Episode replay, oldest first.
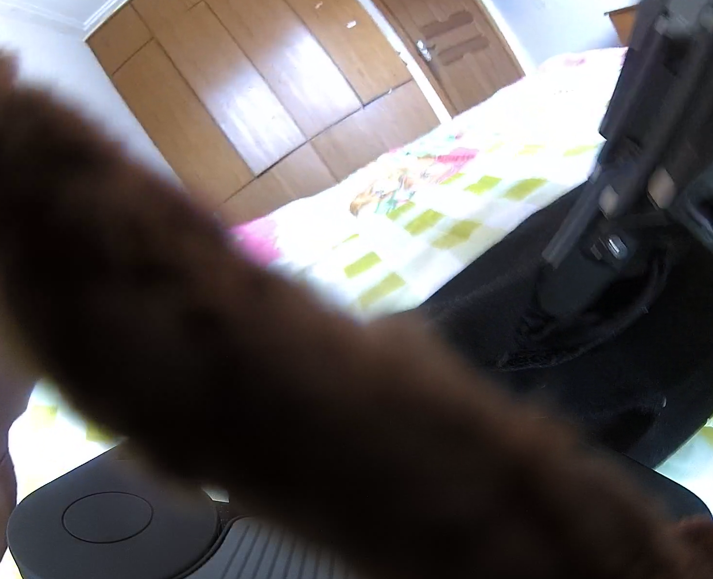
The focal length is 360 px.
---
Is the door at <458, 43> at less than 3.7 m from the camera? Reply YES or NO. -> YES
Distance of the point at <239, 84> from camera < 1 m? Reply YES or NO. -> NO
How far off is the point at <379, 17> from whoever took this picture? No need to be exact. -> 2.2 m
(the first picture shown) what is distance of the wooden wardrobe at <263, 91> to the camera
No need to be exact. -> 1.9 m
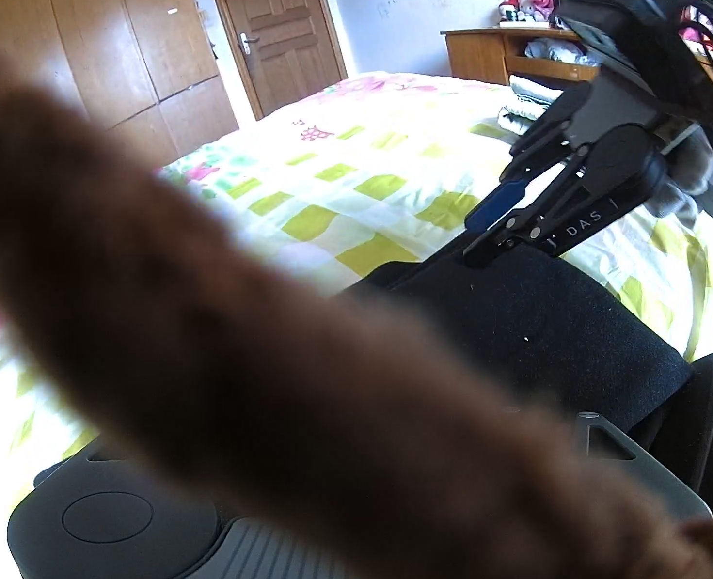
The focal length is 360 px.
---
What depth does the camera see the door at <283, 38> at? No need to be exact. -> 2.2 m
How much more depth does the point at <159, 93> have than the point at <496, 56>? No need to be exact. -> 0.5 m
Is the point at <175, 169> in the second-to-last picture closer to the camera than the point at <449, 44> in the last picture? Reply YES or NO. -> NO
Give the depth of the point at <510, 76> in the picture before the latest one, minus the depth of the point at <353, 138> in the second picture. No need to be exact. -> 1.9 m
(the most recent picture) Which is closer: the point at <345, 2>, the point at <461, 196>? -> the point at <461, 196>
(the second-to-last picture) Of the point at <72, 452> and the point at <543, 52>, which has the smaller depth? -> the point at <72, 452>
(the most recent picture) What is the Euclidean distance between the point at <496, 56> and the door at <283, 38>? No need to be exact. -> 1.8 m
